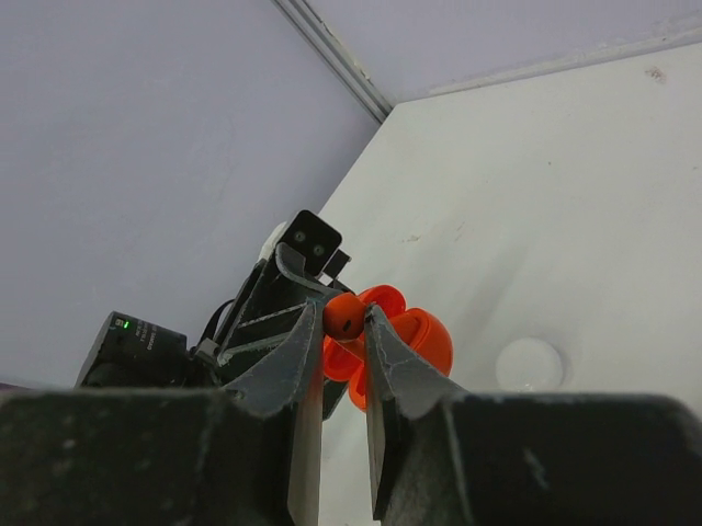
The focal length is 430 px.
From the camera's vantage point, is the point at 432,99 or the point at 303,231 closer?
the point at 303,231

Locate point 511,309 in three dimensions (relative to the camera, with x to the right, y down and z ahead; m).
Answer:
(0.141, 0.040, 0.376)

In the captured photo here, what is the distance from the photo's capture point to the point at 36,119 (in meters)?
0.563

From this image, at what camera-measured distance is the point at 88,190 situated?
0.610 meters

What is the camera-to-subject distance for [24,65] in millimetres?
546

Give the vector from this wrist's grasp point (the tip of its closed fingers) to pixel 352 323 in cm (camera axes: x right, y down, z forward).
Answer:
(0.2, 0.2, -1.1)

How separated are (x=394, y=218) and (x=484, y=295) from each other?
0.210 m

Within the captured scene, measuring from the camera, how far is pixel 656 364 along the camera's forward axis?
0.277 metres

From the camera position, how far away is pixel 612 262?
1.105 feet

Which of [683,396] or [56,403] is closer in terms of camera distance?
[56,403]

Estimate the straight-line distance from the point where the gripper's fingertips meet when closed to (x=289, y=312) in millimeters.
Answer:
73

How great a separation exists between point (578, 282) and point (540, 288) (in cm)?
3.1

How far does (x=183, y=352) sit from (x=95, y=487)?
282mm

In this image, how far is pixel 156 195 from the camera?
2.163ft

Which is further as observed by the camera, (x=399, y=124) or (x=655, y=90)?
(x=399, y=124)

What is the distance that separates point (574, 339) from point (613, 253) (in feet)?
0.259

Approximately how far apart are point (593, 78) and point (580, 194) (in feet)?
0.555

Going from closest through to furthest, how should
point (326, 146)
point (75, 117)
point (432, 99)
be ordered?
point (75, 117), point (432, 99), point (326, 146)

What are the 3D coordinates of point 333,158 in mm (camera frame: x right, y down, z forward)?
(-32, -199, 805)

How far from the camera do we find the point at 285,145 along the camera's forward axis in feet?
2.463

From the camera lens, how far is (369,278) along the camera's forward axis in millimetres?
543

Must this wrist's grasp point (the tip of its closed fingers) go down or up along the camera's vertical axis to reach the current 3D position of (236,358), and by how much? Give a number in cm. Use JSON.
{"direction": "down", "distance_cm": 3.0}

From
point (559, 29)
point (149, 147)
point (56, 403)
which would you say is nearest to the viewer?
point (56, 403)

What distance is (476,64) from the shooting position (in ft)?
1.950

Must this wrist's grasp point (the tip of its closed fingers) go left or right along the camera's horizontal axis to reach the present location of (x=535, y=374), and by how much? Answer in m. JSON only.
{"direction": "right", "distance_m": 0.137}

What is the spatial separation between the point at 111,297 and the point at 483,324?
1.832ft

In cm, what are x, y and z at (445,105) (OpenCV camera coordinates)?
(14.7, -24.6, 66.1)
